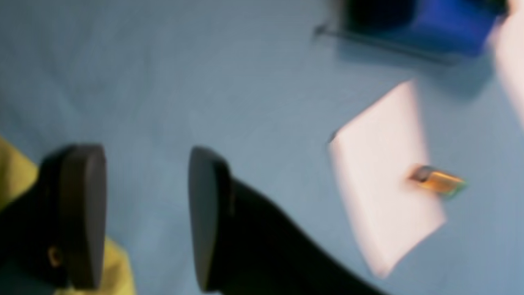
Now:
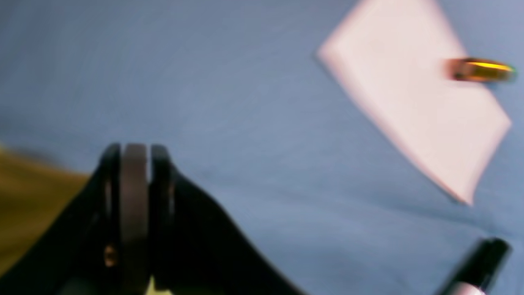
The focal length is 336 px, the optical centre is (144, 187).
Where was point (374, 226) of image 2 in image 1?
hidden
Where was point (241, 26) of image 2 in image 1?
[281, 106]
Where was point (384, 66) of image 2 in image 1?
[369, 160]
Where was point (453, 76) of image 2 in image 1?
[413, 178]
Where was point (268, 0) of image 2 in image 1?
[305, 92]
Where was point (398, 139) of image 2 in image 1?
[362, 216]
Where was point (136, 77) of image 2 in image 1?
[197, 126]
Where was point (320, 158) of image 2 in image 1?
[305, 217]
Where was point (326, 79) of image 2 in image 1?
[327, 160]
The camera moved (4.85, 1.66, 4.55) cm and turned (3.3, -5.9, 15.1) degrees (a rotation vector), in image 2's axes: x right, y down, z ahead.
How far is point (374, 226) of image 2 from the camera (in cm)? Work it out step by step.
In image 1: hidden, so can't triangulate
Estimated depth ≈ 20.0 cm
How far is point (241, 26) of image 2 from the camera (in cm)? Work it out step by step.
In image 1: (281, 106)
Lens distortion: small
With the camera's turn undone = (281, 106) rotated by (-3.3, 5.9, -15.1) degrees = (296, 85)
Shift in y = 85 − 26 = 59 px
Pixels from centre = 85 − 187 = -102 px
Depth = (focal length × move down − pixels from centre × move ahead) / shift = (336 × 1.66 − (-102) × 4.55) / 59 = (557.76 − (-464.1)) / 59 = 1021.86 / 59 = 17.3 cm
